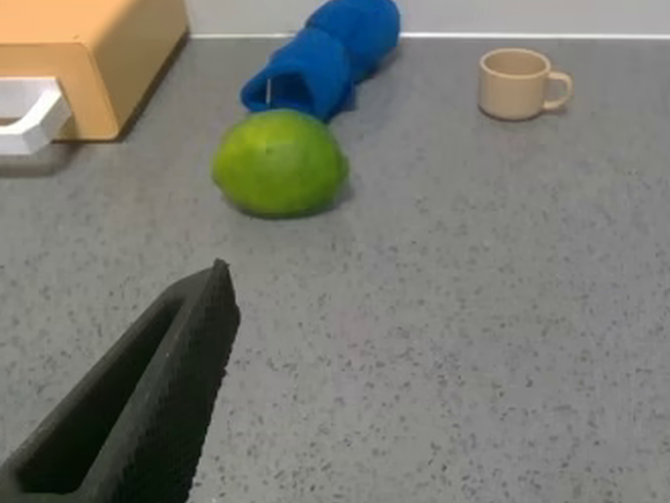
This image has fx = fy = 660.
[request] Which direction, right or left as seen in the image, should the green fruit near (277, 163) be nudged to get it closer to the handle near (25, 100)?
[reply] left
[request] Which sits closer to the frame's left border: the handle or the green fruit near (277, 163)?
[reply] the handle
